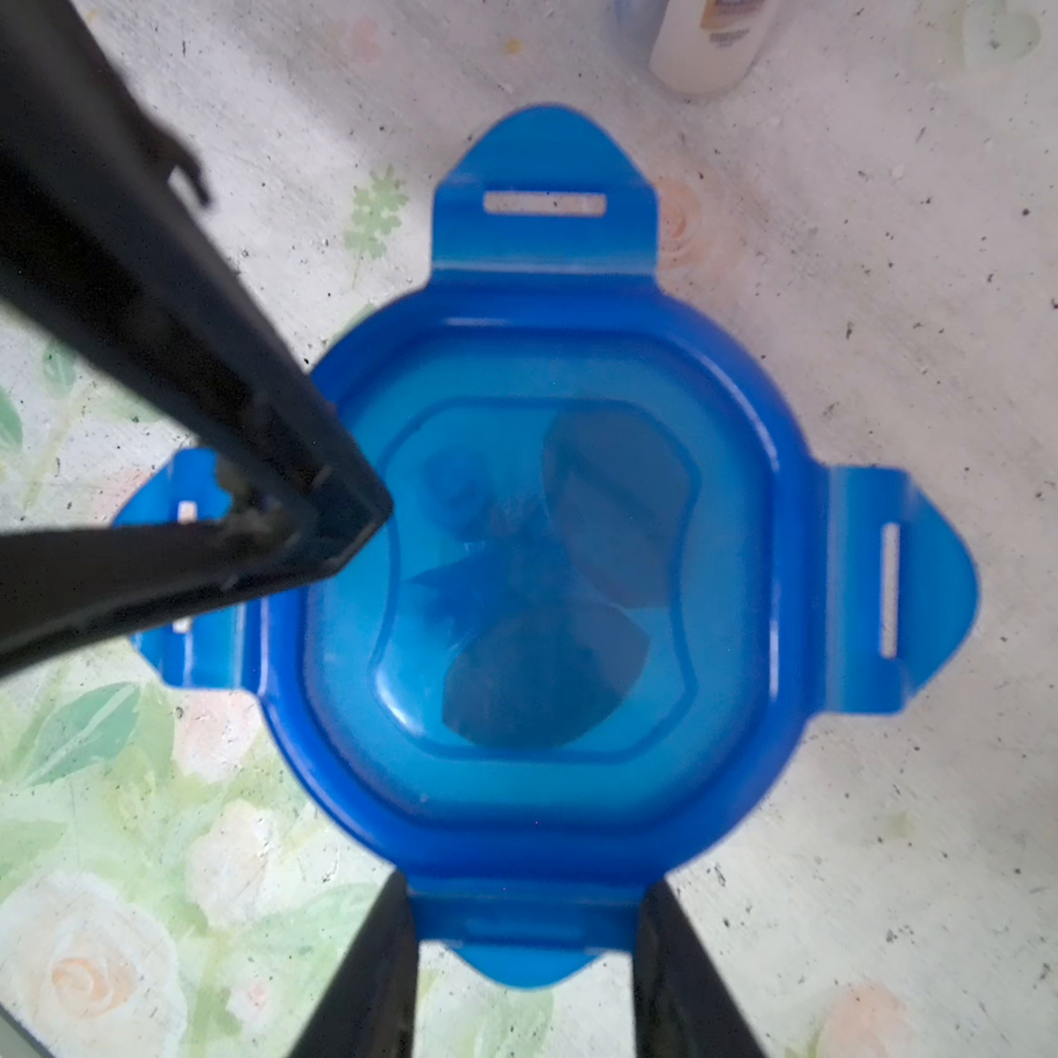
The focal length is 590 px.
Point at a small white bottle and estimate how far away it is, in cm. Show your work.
Position in the image: (707, 42)
Edge pixels: (651, 49), (761, 49)
Size in pixels = 761 - 651 = 110 px
True size ≈ 4.2 cm
Distance from the camera = focal length * true size / size in pixels = 590 * 4.2 / 110 = 22.5 cm
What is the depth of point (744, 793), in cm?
10.3
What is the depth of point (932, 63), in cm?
23.8
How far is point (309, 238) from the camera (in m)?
0.23
